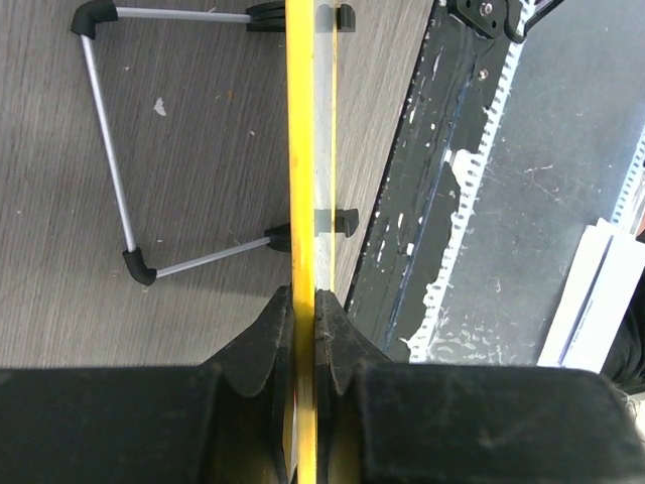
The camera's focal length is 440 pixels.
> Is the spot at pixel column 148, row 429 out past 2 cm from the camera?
yes
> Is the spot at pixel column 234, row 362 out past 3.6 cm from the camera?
yes
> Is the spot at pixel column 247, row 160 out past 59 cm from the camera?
no
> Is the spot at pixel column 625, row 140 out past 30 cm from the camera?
yes
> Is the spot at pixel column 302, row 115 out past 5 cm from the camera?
yes
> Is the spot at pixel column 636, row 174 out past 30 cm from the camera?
yes
